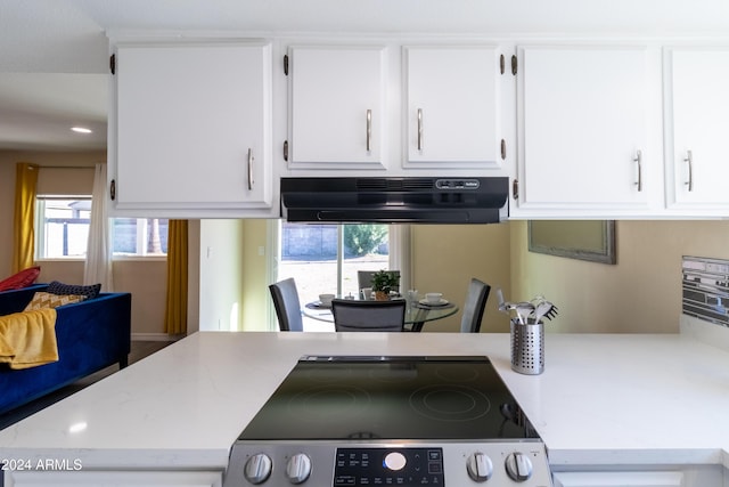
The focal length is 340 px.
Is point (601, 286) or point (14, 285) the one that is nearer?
point (601, 286)

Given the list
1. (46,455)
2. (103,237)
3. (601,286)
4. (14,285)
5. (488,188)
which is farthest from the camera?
(103,237)

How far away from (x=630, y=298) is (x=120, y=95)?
8.28 ft

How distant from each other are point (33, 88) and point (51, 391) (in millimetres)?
2442

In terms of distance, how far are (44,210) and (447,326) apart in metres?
5.58

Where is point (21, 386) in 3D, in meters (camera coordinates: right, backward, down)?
(-2.42, -2.40, 1.00)

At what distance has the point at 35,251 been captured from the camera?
4559mm

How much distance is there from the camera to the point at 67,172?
4.58m

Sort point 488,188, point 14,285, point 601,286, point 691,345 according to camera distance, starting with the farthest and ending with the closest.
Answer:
point 14,285, point 601,286, point 691,345, point 488,188

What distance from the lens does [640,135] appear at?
47.0 inches

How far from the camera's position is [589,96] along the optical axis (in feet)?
3.94

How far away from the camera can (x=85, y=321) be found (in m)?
2.89

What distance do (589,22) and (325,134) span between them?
3.24 feet

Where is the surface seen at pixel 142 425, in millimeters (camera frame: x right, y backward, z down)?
(-558, -858, 459)

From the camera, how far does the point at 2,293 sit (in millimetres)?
3350

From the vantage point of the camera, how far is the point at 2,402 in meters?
2.28

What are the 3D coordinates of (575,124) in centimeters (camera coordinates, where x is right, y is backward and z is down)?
(74, -120, -42)

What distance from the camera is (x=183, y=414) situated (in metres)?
0.91

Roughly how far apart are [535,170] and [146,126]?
1388 mm

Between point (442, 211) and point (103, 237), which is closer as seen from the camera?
point (442, 211)

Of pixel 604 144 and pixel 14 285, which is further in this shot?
pixel 14 285

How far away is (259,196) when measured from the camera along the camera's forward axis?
120 centimetres

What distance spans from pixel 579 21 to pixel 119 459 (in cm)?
185
